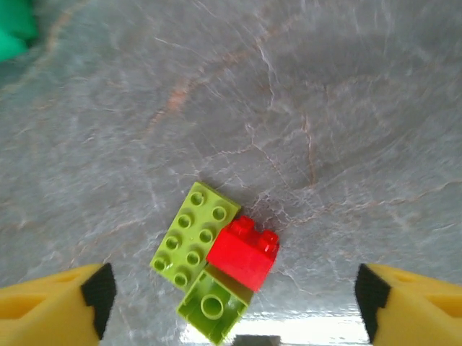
If you pan a magnifier upward starting at the photo's bottom edge, which of the square lime lego at (213, 306) or the red lego at (243, 252) does it pass over first? -> The square lime lego.
In top-left-origin pixel coordinates, would checking whether the y of the square lime lego at (213, 306) is below the y of the long lime lego at (193, 234) numerically return true? -> No.
